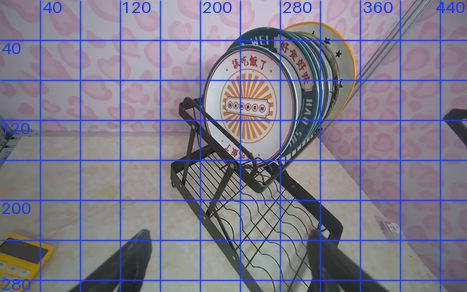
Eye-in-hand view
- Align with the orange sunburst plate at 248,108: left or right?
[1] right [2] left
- 1
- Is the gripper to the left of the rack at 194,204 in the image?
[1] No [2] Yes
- 1
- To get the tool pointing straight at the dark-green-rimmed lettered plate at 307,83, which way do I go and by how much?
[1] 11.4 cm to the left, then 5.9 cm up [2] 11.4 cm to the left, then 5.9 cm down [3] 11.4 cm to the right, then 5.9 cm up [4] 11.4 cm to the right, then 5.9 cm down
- 3
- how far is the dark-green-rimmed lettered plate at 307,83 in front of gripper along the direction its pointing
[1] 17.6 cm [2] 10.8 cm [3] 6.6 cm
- 1
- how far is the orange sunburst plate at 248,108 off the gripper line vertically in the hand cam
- 1.8 cm up
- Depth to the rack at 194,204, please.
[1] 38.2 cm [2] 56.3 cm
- 1
